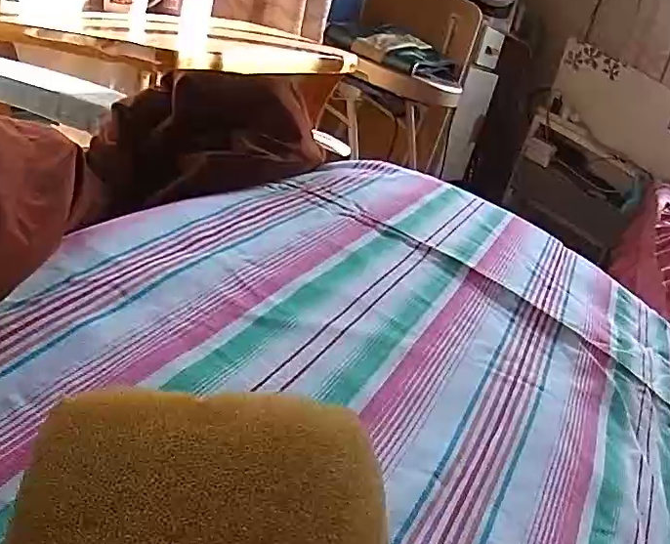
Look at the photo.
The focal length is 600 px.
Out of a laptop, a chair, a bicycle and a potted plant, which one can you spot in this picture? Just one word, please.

Chair

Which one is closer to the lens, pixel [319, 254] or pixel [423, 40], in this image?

pixel [319, 254]

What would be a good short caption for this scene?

Colourful striped fabric in a sunlit room

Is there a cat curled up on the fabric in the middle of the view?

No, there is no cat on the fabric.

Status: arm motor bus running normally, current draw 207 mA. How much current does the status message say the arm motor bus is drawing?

207 mA

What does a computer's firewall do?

Filters network traffic to block unwanted connections

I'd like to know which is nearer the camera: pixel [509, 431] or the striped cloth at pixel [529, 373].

pixel [509, 431]

